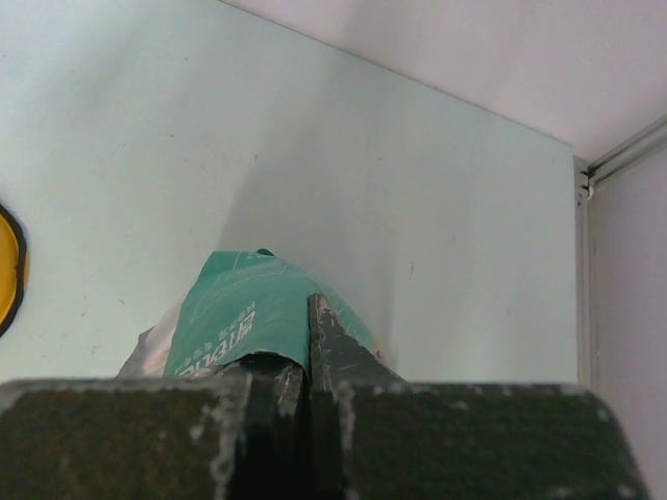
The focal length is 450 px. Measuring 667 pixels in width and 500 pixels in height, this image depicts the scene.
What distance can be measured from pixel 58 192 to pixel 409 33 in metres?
0.502

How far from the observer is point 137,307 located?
0.452 metres

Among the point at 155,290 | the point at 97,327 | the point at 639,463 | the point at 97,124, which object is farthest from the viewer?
the point at 639,463

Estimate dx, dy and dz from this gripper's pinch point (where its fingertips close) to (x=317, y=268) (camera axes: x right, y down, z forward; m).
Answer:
(-0.012, 0.004, 0.382)

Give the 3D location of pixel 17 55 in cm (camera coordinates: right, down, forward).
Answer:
(-38.0, -23.3, 51.4)

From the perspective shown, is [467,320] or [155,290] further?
[467,320]

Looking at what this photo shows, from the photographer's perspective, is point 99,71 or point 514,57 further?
point 514,57

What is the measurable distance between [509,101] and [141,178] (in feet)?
1.809

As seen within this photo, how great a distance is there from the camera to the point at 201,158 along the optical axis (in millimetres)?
539

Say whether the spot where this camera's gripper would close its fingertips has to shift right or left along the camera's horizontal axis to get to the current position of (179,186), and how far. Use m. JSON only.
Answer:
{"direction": "left", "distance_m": 0.172}

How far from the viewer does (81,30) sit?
555 mm

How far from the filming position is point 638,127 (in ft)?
2.293

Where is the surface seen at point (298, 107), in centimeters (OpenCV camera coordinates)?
(-4.9, -19.5, 61.3)

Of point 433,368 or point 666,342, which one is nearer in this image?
point 433,368

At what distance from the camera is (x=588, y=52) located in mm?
612

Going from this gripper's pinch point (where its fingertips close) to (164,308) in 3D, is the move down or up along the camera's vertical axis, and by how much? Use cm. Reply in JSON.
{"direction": "down", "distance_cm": 4.4}

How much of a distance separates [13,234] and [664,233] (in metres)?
0.802

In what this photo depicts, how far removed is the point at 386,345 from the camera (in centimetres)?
52.2

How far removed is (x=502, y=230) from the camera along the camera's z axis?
64.1cm

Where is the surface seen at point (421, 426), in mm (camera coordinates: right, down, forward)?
(6, 13, 33)

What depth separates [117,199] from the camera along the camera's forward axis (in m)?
0.487

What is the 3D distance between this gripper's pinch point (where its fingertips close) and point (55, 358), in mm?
377

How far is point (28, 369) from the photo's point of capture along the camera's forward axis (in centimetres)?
40.2

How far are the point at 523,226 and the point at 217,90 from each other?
467 millimetres

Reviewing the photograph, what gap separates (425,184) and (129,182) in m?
0.383

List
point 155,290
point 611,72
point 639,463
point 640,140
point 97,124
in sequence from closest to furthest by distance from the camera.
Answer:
point 155,290 < point 97,124 < point 639,463 < point 611,72 < point 640,140

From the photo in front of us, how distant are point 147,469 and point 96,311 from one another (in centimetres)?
46.9
